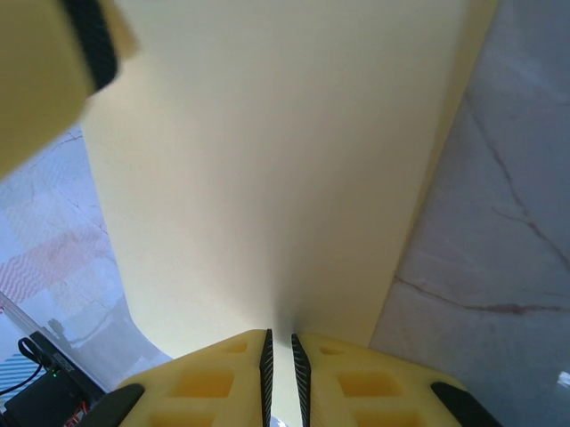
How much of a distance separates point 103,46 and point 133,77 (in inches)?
0.71

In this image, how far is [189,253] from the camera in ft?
0.339

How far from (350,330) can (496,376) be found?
0.028m

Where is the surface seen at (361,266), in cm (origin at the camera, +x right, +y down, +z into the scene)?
(1.5, 1.0, 6.7)

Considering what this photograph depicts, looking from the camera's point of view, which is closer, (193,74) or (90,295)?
(193,74)

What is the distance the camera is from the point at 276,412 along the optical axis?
0.121m

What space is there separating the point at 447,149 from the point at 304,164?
2.4 centimetres

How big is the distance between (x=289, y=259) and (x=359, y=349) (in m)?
0.025

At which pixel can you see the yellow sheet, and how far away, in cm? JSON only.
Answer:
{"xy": [267, 179], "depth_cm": 7.0}

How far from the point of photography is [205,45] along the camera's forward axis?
0.063 metres

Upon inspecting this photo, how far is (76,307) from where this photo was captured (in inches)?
9.61

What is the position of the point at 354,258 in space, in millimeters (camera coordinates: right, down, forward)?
(14, 8, 67)

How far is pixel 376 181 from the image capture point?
0.184ft

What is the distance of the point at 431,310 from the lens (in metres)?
0.062

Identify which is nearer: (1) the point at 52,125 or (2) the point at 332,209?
(1) the point at 52,125

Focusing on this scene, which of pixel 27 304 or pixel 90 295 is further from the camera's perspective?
pixel 27 304

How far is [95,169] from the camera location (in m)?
0.116

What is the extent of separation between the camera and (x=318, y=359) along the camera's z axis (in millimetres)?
71
